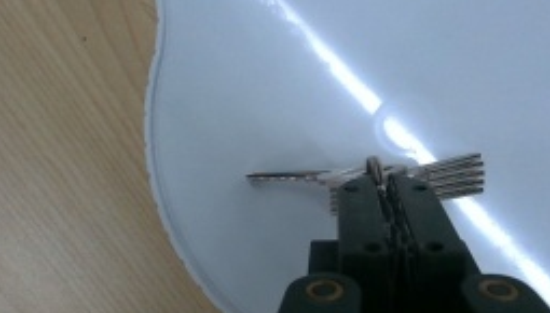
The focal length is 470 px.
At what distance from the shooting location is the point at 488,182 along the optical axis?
0.484 ft

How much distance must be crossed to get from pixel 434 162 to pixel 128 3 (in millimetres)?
121

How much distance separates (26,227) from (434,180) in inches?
5.67

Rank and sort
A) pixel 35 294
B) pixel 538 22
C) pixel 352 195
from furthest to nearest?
1. pixel 35 294
2. pixel 538 22
3. pixel 352 195

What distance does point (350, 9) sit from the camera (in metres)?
0.16

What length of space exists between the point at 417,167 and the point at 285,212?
0.05 metres

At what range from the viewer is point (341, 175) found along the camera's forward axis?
6.11 inches

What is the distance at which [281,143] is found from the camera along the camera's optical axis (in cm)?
15.9

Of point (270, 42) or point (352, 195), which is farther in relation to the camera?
point (270, 42)

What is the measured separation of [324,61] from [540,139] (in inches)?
3.02

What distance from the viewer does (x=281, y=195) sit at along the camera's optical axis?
0.518ft

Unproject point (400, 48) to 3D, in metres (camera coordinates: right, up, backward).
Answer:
(0.042, 0.036, -0.156)

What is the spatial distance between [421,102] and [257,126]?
56mm

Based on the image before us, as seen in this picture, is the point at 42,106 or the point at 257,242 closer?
the point at 257,242

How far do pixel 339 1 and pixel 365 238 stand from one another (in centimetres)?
10.3

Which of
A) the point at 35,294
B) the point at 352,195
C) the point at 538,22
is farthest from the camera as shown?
the point at 35,294

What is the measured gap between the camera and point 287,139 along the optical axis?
15.9cm

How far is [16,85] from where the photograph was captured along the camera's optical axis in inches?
7.18

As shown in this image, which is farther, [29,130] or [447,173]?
[29,130]

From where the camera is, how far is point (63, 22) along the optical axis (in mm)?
181

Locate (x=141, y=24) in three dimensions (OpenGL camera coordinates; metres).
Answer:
(-0.046, 0.046, -0.177)

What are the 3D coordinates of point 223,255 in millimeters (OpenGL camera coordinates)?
(-16, -33, -156)

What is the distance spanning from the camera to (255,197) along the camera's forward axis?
0.16m
